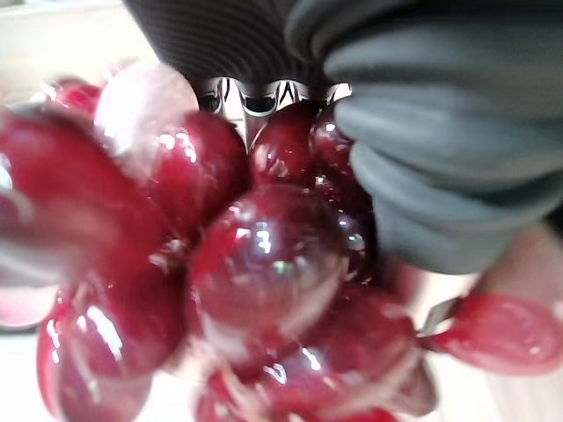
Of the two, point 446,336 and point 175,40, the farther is point 446,336.
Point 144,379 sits 0.078 meters from the camera.
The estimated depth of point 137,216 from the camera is 0.079 meters.
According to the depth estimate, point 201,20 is 0.060 meters from the camera.
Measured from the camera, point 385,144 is 0.055 meters away.
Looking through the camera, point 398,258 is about 0.071 meters away.
